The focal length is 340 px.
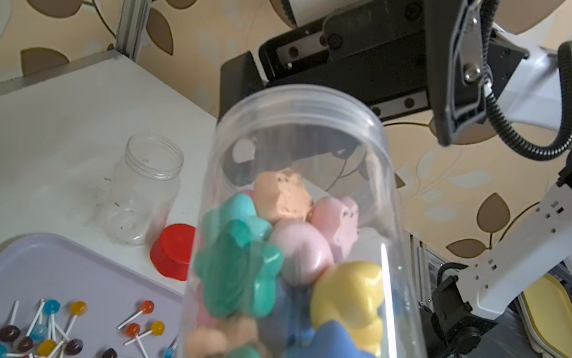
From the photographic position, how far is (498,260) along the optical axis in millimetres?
449

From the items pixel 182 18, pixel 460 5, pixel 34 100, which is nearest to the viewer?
pixel 460 5

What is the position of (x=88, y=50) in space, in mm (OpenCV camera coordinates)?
(-384, -230, 722)

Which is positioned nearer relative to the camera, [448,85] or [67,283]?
[448,85]

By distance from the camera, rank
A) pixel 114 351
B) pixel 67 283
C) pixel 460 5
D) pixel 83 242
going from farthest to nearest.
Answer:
pixel 83 242 → pixel 67 283 → pixel 114 351 → pixel 460 5

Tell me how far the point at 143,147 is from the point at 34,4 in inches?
13.56

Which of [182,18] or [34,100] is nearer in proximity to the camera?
[34,100]

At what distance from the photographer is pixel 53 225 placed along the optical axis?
1.403ft

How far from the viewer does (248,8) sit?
72.3 cm

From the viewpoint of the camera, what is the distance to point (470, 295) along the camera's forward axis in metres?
0.474

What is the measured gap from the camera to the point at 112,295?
39.4 cm

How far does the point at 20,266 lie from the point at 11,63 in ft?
1.154

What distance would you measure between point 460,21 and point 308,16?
82mm

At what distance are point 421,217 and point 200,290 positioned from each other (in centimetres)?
80.5

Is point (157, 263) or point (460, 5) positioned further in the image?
point (157, 263)

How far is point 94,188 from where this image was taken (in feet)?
1.618

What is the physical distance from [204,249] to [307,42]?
0.476 feet

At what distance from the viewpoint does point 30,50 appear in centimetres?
59.7

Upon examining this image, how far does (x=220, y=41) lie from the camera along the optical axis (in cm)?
76.7

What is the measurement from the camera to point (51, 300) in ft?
1.171

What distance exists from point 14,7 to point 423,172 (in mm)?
760

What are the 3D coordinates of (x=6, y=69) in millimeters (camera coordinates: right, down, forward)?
(-427, -154, 573)

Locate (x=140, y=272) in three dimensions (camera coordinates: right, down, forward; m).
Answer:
(-0.182, 0.112, 0.435)
